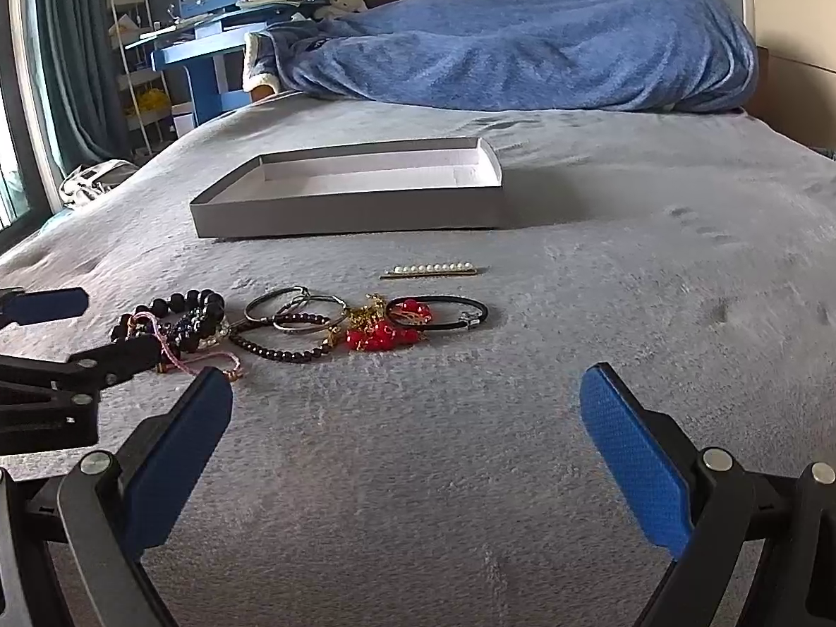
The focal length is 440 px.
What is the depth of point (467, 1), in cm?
116.0
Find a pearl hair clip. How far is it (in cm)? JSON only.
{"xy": [413, 271], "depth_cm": 31.3}
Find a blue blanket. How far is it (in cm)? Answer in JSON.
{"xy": [628, 39], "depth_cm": 85.6}
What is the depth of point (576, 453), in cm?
16.2
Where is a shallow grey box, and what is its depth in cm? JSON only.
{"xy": [314, 207], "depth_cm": 37.0}
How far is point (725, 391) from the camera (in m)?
0.17
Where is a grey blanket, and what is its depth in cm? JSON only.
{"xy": [413, 525], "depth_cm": 14.1}
